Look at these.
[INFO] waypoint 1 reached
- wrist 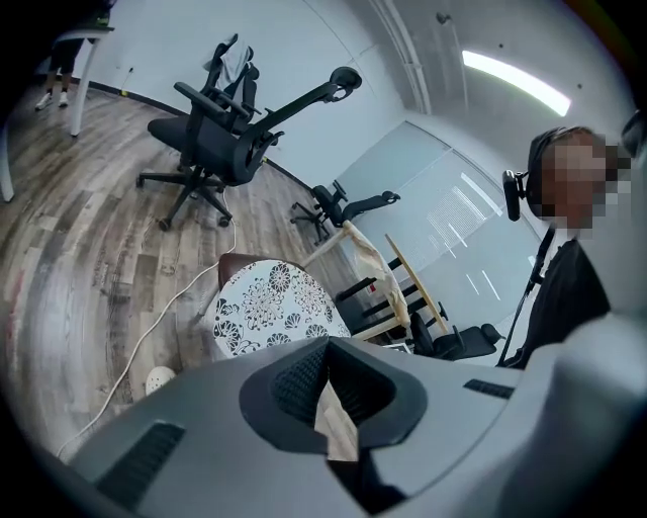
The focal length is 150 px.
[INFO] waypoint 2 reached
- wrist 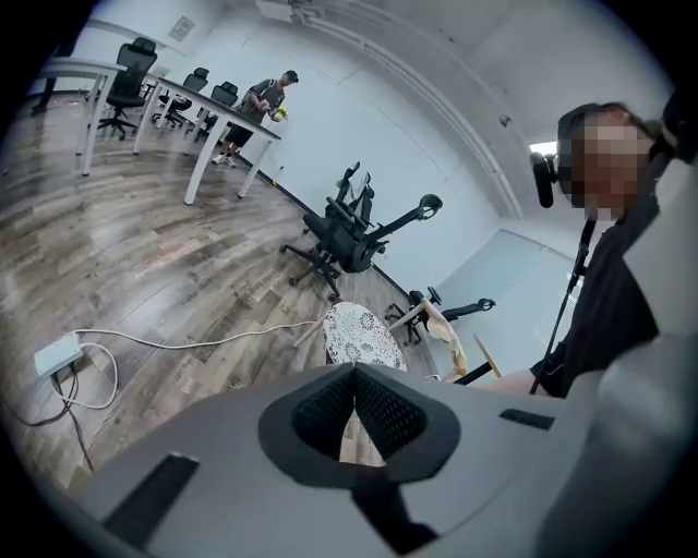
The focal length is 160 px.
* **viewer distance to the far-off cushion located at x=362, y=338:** 0.6 metres
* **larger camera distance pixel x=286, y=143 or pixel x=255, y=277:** pixel x=286, y=143
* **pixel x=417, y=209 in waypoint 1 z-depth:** 1.9 metres
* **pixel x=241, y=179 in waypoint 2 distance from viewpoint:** 1.8 metres
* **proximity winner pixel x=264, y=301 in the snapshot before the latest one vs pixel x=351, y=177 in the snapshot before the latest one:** pixel x=264, y=301 in the snapshot before the latest one
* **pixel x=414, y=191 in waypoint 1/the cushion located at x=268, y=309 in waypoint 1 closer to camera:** the cushion located at x=268, y=309 in waypoint 1
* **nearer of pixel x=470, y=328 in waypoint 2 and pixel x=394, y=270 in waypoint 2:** pixel x=470, y=328 in waypoint 2
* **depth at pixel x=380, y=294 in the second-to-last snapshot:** 1.9 metres
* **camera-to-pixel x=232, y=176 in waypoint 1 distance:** 0.6 metres
